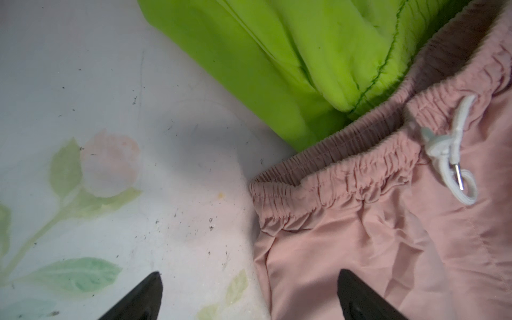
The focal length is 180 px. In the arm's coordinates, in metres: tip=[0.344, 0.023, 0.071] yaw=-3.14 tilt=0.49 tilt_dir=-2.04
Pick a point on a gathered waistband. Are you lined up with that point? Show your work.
Gathered waistband: pixel (332, 177)
Going straight down, the gripper lands at: (230, 233)
Error right in the image ≈ 0.065 m
Error up in the image ≈ 0.047 m
Image right, in the arm's axes = (cos(yaw), sin(yaw)) = (cos(-3.14), sin(-3.14)) = (-1.000, -0.002)
Image up, in the arm's axes = (-sin(yaw), cos(yaw)) = (0.002, -1.000)
Move = error right × image right + error up × image up = 0.065 × (-1.000, -0.002) + 0.047 × (0.002, -1.000) = (-0.065, -0.047) m
New position = tip + move = (0.344, 0.023) + (-0.065, -0.047) = (0.279, -0.024) m
Length of the move = √((-0.065)² + (-0.047)²) = 0.080 m
Lined up (within 0.02 m)? 0.080 ≥ 0.02, so no
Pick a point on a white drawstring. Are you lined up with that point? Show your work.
White drawstring: pixel (454, 155)
Going straight down, the gripper lands at: (230, 233)
Error right in the image ≈ 0.134 m
Error up in the image ≈ 0.062 m
Image right, in the arm's axes = (cos(yaw), sin(yaw)) = (cos(-3.14), sin(-3.14)) = (-1.000, -0.002)
Image up, in the arm's axes = (-sin(yaw), cos(yaw)) = (0.002, -1.000)
Move = error right × image right + error up × image up = 0.134 × (-1.000, -0.002) + 0.062 × (0.002, -1.000) = (-0.134, -0.062) m
New position = tip + move = (0.344, 0.023) + (-0.134, -0.062) = (0.210, -0.039) m
Length of the move = √((-0.134)² + (-0.062)²) = 0.148 m
Lined up (within 0.02 m)? 0.148 ≥ 0.02, so no
